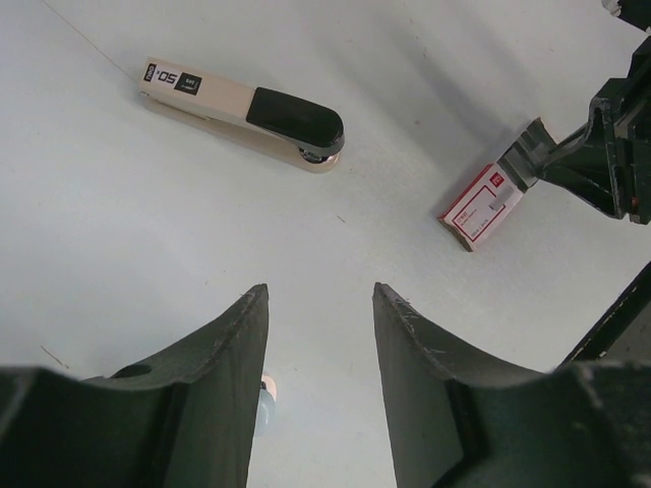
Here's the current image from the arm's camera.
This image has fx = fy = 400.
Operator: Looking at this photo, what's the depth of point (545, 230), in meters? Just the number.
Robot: 0.34
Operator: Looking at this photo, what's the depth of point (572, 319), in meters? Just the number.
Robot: 0.35
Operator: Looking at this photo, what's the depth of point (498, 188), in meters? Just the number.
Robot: 0.33
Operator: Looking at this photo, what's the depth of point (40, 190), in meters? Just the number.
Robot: 0.28
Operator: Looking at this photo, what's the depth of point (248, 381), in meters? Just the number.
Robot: 0.11
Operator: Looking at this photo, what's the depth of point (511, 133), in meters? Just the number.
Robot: 0.34
